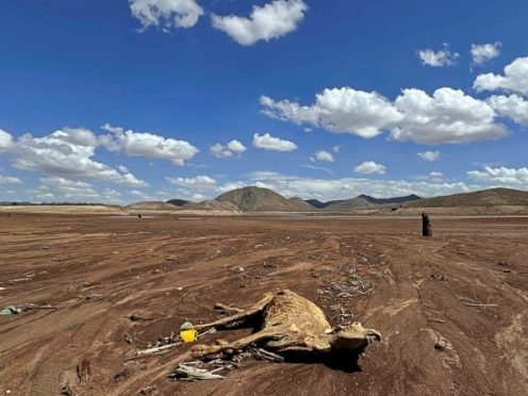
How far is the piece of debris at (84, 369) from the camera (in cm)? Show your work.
Endpoints: (83, 359), (85, 382)
Physical size: about 36.2 cm
Size in pixels = sqrt((85 - 83)^2 + (382 - 359)^2) = 23 px
Focal length: about 400 px
Depth = focal length * physical size / size in pixels = 400 * 36.2 / 23 = 629.6 cm
